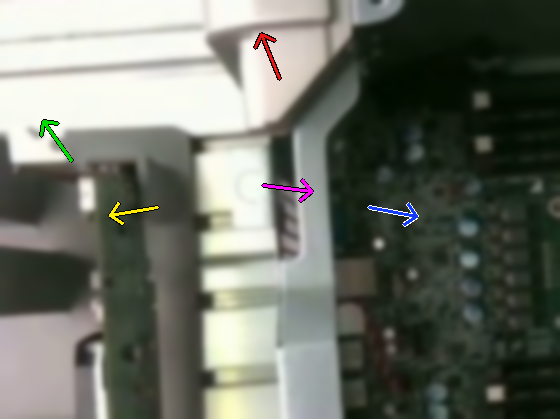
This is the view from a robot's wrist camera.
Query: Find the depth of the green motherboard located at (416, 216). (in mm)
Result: 348 mm
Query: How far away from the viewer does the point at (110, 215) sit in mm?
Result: 307 mm
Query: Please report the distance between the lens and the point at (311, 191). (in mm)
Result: 221 mm
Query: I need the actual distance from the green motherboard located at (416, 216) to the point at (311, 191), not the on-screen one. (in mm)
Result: 139 mm
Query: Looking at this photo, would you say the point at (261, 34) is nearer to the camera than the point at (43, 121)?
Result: yep
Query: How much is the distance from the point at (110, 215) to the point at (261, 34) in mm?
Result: 124 mm
